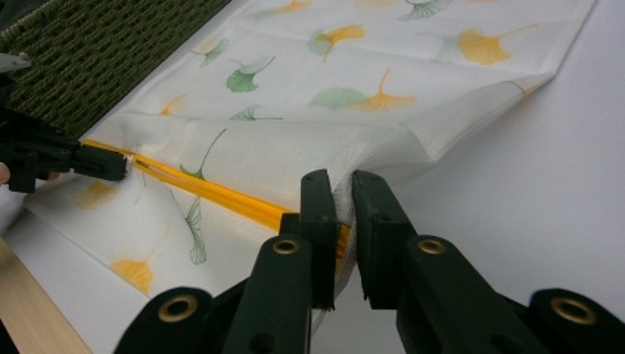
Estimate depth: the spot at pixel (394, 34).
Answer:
Relative to the camera, the spot at pixel (394, 34) sits at a depth of 314 mm.
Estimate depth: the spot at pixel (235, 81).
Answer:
Relative to the camera, the spot at pixel (235, 81) sits at a depth of 356 mm.
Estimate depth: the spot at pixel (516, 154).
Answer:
Relative to the camera, the spot at pixel (516, 154) sits at a depth of 202 mm.
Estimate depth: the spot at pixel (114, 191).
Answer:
Relative to the camera, the spot at pixel (114, 191) sits at a depth of 311 mm.
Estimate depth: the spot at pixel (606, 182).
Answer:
Relative to the camera, the spot at pixel (606, 182) sits at a depth of 176 mm.
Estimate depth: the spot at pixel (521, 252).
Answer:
Relative to the camera, the spot at pixel (521, 252) sits at a depth of 168 mm.
